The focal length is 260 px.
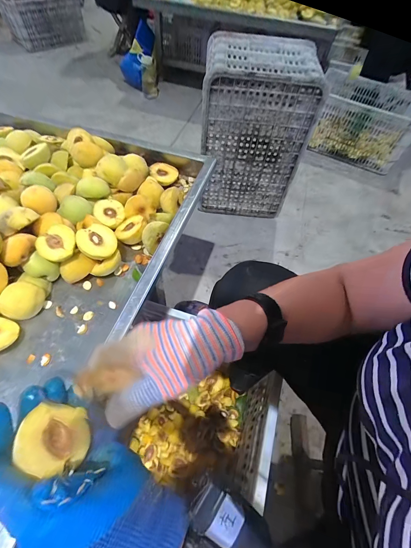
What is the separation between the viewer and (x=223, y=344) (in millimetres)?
244

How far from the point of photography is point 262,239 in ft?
3.462

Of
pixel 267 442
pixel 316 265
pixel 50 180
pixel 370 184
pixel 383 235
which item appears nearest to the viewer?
pixel 267 442

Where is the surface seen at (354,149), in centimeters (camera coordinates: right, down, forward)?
(79.5, -66.6, 139.3)

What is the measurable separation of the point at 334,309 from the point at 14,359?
0.432 m

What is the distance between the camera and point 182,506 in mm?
207

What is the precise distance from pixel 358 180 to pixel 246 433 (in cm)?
140.3

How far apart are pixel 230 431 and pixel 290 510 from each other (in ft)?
0.938

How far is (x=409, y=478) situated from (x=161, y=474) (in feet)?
1.784

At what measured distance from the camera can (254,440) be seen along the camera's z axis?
0.495m

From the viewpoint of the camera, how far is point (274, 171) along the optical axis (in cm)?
94.1

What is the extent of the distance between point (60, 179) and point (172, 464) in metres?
0.652

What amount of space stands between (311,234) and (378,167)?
26.53 inches

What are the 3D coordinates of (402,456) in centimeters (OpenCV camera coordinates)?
(16.3, 15.1, 21.6)

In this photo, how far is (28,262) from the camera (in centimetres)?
39.4

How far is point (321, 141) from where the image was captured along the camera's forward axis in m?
1.414

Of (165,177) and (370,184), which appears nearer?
(165,177)

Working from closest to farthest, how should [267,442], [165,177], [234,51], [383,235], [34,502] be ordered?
[34,502]
[267,442]
[165,177]
[234,51]
[383,235]

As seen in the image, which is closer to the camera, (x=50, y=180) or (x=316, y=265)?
(x=50, y=180)

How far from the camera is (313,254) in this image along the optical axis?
106.0 centimetres

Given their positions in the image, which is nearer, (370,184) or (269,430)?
(269,430)

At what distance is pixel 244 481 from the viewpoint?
46.5 cm

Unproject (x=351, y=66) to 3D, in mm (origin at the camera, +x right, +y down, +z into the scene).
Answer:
(813, -1159, 1457)
